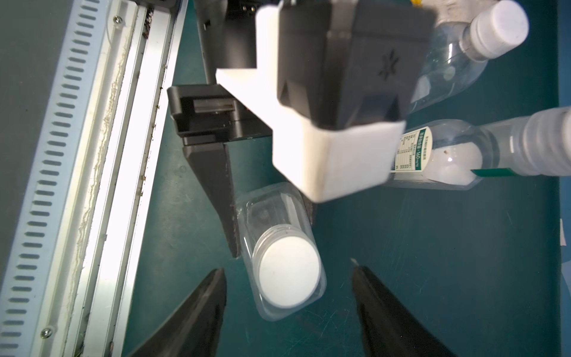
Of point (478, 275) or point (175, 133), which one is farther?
point (478, 275)

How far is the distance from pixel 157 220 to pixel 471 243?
49.9 cm

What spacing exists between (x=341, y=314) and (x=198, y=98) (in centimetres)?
32.6

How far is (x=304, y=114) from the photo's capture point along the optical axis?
53 millimetres

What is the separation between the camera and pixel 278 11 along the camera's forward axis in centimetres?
5.4

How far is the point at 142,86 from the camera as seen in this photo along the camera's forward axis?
267 mm

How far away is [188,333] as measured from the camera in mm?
62

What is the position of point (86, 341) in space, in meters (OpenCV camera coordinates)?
(-0.231, 0.188, 0.231)

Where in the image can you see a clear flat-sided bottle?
(271,217)

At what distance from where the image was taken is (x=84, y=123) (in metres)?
0.25

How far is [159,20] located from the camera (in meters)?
0.28

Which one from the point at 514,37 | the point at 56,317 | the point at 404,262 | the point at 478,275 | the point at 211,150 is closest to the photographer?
the point at 211,150

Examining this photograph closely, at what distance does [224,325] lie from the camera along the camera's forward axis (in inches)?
10.26

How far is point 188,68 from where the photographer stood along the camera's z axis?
0.28 m

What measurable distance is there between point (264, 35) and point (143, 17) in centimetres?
31.9

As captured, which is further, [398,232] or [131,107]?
[398,232]

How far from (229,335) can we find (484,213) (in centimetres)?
45.9

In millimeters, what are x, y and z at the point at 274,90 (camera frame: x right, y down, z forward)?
(-4, -24, 66)
